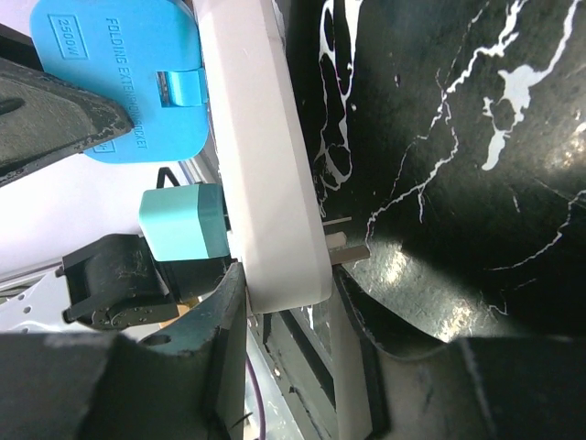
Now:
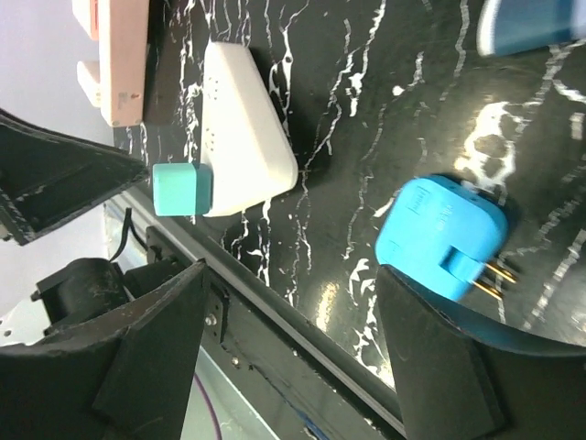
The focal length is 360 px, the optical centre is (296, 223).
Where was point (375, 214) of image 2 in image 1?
hidden
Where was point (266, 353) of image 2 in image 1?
[308, 389]
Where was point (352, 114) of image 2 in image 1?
[486, 164]
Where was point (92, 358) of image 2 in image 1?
on the gripper
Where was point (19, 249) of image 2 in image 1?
[86, 181]
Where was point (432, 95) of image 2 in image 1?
out of view
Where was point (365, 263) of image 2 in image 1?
hidden
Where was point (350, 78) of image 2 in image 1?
[500, 74]
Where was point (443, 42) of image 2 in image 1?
out of view
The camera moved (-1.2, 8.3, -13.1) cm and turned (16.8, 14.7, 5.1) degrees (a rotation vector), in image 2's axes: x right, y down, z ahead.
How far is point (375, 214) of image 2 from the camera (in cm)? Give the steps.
Match in image 1: hidden, so can't triangulate
Depth: about 24.0 cm
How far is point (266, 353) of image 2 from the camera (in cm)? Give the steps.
Match in image 1: (308, 389)
Lens distortion: small
Without the rotation = (308, 389) rotated by (-16.8, -14.7, -5.1) degrees = (230, 551)
Disparity in y = 551 - 353 = 198 px
Pixels from centre = 551 - 223 = 328 px
Depth = (focal length * move down - pixels from centre * move ahead) / disparity = (360 * 8.3 - 328 * (-13.1)) / 198 = (2988 - (-4296.8)) / 198 = 7284.8 / 198 = 36.8 cm
